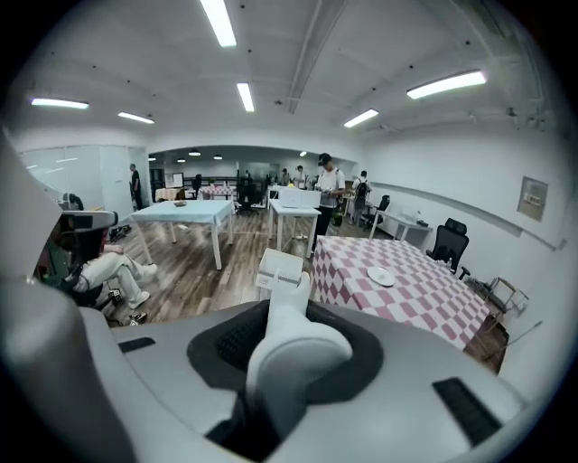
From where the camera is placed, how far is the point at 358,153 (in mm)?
4069

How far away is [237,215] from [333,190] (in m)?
2.735

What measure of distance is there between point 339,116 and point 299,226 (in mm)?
3555

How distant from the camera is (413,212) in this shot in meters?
2.192

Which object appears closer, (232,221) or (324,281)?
(324,281)

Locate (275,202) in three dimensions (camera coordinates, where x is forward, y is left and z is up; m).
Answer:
(2.161, 0.207, 0.525)

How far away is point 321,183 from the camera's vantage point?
209.6cm

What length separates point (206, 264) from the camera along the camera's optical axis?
166.8cm

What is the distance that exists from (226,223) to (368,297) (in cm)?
319.2

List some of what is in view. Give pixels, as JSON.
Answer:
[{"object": "white box", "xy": [278, 269]}]

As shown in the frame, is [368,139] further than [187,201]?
Yes

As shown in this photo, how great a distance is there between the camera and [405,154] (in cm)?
249.2

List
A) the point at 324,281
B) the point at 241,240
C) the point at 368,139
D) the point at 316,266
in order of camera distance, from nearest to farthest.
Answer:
the point at 324,281 < the point at 316,266 < the point at 241,240 < the point at 368,139

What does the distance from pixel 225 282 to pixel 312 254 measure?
4.492ft

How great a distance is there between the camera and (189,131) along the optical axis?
2.967 m

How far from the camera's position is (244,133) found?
132.18 inches

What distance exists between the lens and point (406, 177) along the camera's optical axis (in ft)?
8.534

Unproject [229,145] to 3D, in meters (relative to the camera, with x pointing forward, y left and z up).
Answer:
(3.433, 1.742, 2.650)
